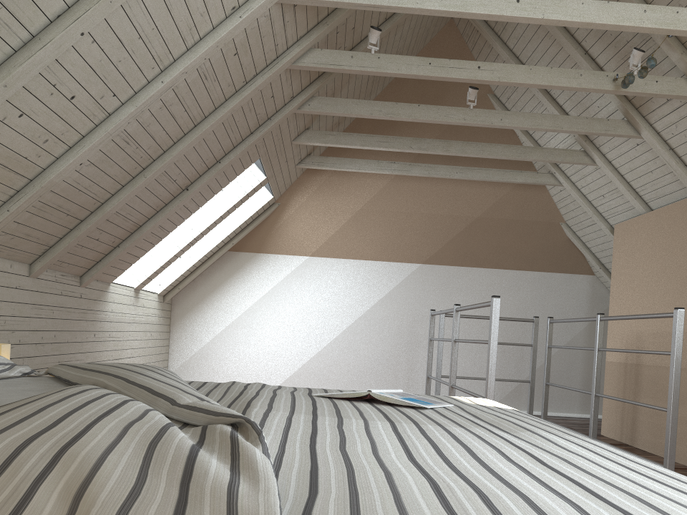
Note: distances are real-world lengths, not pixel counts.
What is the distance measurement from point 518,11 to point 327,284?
134 inches

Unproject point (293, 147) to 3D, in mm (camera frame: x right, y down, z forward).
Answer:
(-341, -745, 4464)

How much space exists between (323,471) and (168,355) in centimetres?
506

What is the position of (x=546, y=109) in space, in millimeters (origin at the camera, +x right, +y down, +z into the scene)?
(1397, -1006, 4493)

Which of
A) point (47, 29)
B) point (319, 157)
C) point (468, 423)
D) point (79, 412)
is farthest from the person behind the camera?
point (319, 157)

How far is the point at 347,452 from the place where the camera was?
0.81m

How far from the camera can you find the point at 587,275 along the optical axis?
5.72 m

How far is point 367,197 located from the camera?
537cm

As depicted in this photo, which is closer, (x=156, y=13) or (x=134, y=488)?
(x=134, y=488)

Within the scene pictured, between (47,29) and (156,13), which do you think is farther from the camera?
(156,13)

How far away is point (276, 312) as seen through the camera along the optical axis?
5584mm

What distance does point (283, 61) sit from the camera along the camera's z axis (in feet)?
9.98

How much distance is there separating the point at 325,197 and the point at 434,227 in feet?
3.19

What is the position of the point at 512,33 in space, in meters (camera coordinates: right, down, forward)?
(1.07, -1.41, 4.21)

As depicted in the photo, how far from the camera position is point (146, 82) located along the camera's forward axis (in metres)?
2.38

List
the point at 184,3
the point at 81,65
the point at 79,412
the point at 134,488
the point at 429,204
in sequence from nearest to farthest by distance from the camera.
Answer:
1. the point at 134,488
2. the point at 79,412
3. the point at 81,65
4. the point at 184,3
5. the point at 429,204

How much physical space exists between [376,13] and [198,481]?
131 inches

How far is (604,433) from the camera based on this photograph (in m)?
4.43

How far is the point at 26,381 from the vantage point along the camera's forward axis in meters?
1.64

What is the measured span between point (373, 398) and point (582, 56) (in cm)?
302

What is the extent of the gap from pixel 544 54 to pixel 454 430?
11.6 ft

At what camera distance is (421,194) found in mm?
5355

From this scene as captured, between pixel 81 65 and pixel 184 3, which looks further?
pixel 184 3
